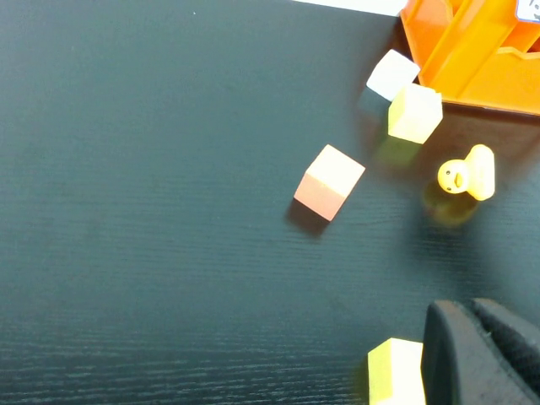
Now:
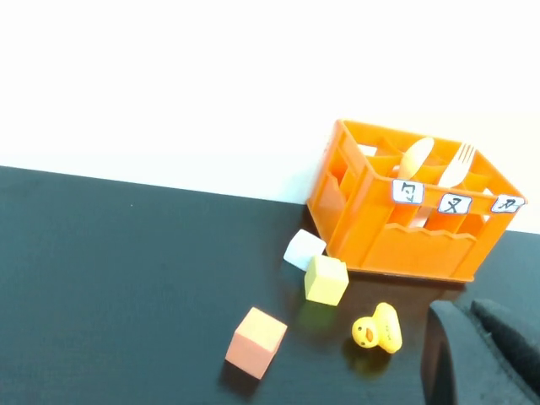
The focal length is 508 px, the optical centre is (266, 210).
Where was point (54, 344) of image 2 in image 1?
[116, 172]
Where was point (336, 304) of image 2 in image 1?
[423, 142]
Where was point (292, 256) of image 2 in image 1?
[376, 83]
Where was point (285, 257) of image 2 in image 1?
[368, 84]
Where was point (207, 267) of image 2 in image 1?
[278, 92]
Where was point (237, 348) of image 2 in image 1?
[307, 188]
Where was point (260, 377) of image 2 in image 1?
[330, 219]
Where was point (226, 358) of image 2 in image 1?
[295, 196]
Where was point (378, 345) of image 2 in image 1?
[466, 191]
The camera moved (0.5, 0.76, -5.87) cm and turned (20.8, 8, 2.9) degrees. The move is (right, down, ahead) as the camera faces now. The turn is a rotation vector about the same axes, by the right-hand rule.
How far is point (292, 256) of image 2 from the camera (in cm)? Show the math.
Same point in image 1: (376, 83)
Lens distortion: small
With the camera's turn undone = (376, 83) rotated by (-20.8, -8, -2.9) degrees = (299, 268)
Shift in y = 268 − 256 = 12 px
Pixels from centre = 268 − 210 = 58 px
Depth = (focal length × move down − pixels from centre × move ahead) / shift = (508 × 0.76 − 58 × (-5.87)) / 12 = (386.08 − (-340.46)) / 12 = 726.54 / 12 = 60.5 cm
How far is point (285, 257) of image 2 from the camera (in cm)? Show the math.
Same point in image 1: (368, 84)
Lens distortion: small
With the camera's turn undone = (368, 84) rotated by (-20.8, -8, -2.9) degrees = (292, 269)
Shift in y = 269 − 257 = 12 px
Pixels from centre = 269 − 210 = 59 px
Depth = (focal length × move down − pixels from centre × move ahead) / shift = (508 × 0.76 − 59 × (-5.87)) / 12 = (386.08 − (-346.33)) / 12 = 732.41 / 12 = 61.0 cm
